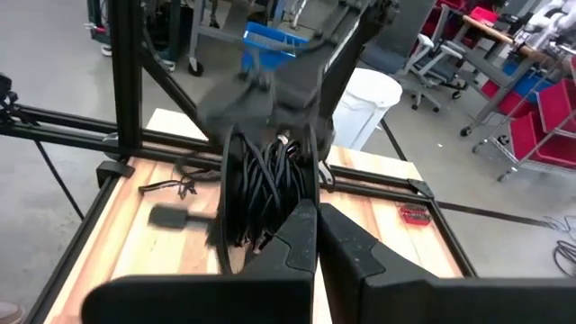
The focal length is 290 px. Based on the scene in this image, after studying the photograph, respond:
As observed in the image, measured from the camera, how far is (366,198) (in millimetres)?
719

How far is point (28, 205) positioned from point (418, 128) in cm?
312.0

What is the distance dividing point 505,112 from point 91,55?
379.0 cm

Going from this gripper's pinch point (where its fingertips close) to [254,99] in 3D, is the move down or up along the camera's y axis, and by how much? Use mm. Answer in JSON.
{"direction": "up", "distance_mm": 76}

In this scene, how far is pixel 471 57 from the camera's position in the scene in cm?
330.1

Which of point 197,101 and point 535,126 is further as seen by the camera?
point 535,126

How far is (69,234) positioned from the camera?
3.813ft

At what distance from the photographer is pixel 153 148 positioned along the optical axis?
60.6 cm

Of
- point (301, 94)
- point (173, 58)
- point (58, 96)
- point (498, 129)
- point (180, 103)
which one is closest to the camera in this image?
point (301, 94)

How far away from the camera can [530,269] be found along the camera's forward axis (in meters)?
1.932

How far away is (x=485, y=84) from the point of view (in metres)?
3.336

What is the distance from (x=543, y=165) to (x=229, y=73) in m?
2.994

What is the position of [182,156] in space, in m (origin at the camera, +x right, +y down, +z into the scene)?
(-0.226, -0.015, 0.614)

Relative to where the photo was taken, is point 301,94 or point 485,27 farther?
point 485,27

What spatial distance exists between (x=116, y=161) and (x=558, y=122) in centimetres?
318.1

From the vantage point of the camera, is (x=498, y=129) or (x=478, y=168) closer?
(x=478, y=168)

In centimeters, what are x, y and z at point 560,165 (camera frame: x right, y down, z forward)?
(250.9, 1.6, 267.5)

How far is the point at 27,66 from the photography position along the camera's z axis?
1.843 metres

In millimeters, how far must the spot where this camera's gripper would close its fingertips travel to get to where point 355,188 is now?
619

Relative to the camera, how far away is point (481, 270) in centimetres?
178.8

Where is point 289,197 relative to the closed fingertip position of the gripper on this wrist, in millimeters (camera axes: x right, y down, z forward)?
(-11, -5, 8)

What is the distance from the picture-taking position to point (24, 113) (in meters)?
0.561

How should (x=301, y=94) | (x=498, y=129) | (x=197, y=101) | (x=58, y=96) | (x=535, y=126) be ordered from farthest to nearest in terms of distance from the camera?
(x=498, y=129), (x=535, y=126), (x=197, y=101), (x=58, y=96), (x=301, y=94)

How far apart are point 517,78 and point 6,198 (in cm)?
394.3

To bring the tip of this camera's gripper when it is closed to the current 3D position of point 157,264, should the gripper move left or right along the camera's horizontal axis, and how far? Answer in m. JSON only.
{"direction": "left", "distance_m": 0.214}

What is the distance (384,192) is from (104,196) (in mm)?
607

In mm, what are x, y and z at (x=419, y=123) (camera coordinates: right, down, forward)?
(1418, -432, 3158)
